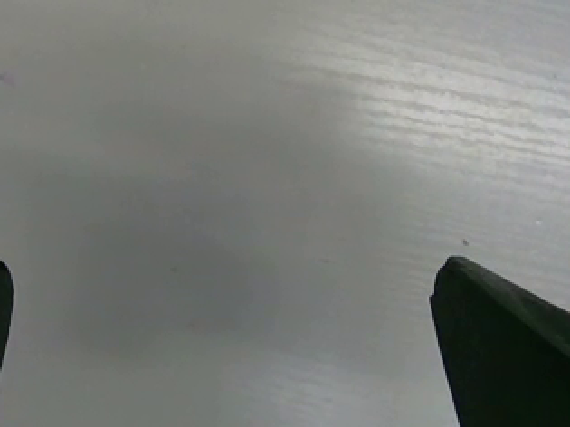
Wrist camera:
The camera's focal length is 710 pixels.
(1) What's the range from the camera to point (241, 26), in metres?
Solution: about 0.279 m
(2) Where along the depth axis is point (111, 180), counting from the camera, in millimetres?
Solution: about 290 mm
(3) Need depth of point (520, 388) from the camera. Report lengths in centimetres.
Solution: about 11.0 cm
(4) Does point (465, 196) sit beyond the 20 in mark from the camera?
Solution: nope
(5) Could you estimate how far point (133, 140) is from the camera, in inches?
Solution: about 11.3 in
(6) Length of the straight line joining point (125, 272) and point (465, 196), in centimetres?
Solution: about 14.1 cm
